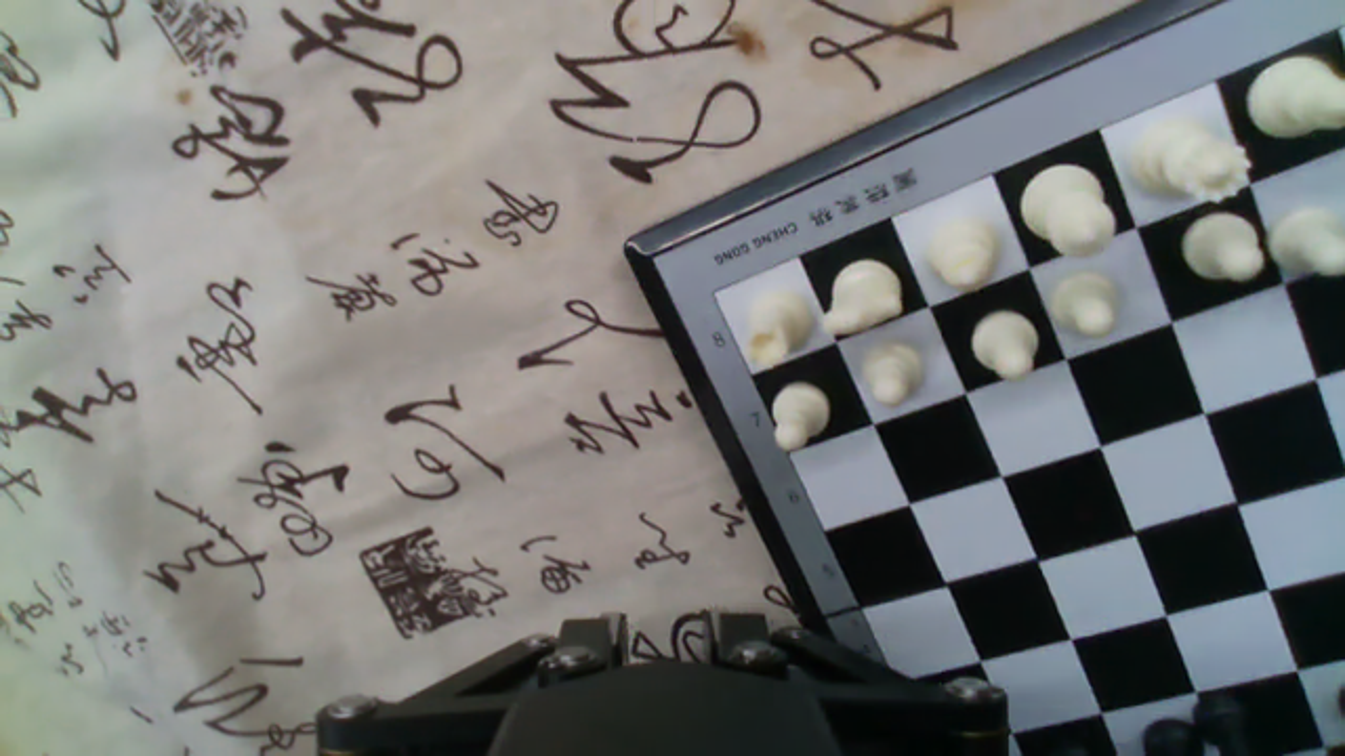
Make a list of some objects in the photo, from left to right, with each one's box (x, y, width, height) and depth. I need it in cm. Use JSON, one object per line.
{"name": "white cloth with calligraphy", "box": [0, 0, 1133, 756], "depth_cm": 27.7}
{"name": "black and white chessboard", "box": [637, 29, 708, 725], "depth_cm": 21.9}
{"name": "white chess piece", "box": [748, 290, 65, 78], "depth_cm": 21.1}
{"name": "white chess piece", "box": [771, 382, 59, 70], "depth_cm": 22.0}
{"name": "white chess piece", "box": [824, 260, 80, 76], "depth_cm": 20.1}
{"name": "white chess piece", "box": [862, 342, 63, 63], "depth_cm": 20.8}
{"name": "white chess piece", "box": [927, 218, 73, 74], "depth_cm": 19.2}
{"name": "white chess piece", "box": [971, 311, 67, 69], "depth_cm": 20.4}
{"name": "white chess piece", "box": [1021, 164, 95, 92], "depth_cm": 17.4}
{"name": "white chess piece", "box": [1051, 271, 67, 67], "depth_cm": 19.3}
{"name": "white chess piece", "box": [1131, 118, 119, 84], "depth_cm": 17.3}
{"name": "white chess piece", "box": [1181, 212, 84, 69], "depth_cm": 18.8}
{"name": "white chess piece", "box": [1248, 57, 97, 82], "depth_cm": 17.7}

